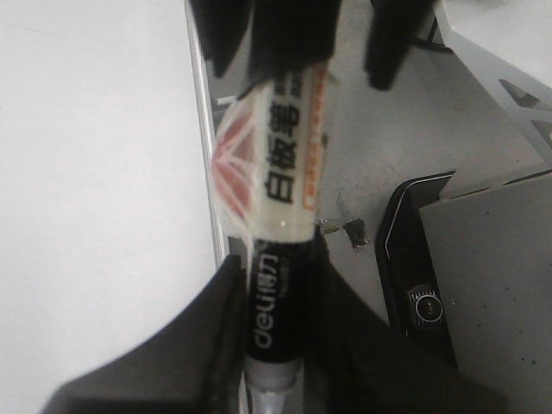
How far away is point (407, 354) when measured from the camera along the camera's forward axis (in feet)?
0.23

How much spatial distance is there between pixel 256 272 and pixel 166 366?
0.131 feet

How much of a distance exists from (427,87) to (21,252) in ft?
3.24

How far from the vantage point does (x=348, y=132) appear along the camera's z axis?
1.04m

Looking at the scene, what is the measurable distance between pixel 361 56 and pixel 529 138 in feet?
2.30

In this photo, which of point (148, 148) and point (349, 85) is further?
point (349, 85)

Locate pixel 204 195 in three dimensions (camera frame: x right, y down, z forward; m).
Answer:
(-0.064, 0.005, 0.378)

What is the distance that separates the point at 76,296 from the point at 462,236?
0.56 metres

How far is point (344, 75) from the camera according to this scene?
1074 mm

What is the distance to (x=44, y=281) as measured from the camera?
0.878ft

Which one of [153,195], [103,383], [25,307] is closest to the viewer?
[103,383]

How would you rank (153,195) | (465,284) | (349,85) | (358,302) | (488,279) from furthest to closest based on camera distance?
1. (349,85)
2. (465,284)
3. (488,279)
4. (153,195)
5. (358,302)

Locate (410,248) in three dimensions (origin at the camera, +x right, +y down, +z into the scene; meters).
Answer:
(0.266, 0.117, 0.843)

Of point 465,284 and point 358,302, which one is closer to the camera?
point 358,302

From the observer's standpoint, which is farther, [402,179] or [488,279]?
[402,179]

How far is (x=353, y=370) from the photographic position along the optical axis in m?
0.06

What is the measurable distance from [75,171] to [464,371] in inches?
26.33

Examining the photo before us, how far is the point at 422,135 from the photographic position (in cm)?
101.9

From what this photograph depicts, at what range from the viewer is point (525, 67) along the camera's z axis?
0.33 metres

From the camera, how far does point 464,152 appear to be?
1.00m

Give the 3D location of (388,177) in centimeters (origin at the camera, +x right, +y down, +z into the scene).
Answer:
(26.4, -2.9, 100.2)

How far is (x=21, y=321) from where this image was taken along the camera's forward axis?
0.830 ft
